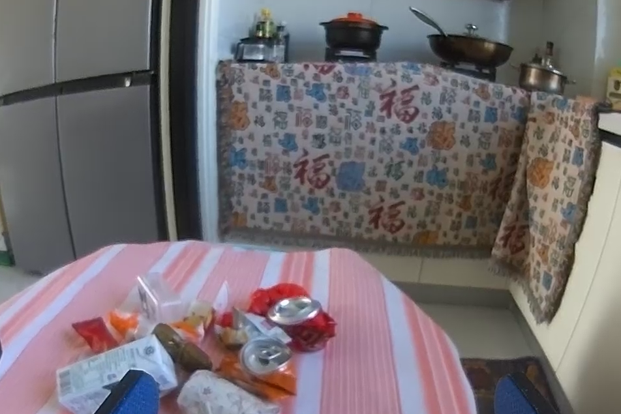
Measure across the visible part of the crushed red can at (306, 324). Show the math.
Actual size ≈ 7.8 cm
Opposite edges: (282, 298), (325, 345)
Size in the image = √((325 - 282)² + (345 - 298)²) = 64 px
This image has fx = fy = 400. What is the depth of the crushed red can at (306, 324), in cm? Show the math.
Depth = focal length × actual size / size in the image = 400 × 7.8 / 64 = 48.8 cm
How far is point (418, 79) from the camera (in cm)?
105.6
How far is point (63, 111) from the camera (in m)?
1.119
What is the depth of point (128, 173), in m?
1.203
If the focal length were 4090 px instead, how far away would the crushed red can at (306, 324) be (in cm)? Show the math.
Depth = focal length × actual size / size in the image = 4090 × 7.8 / 64 = 498.5 cm
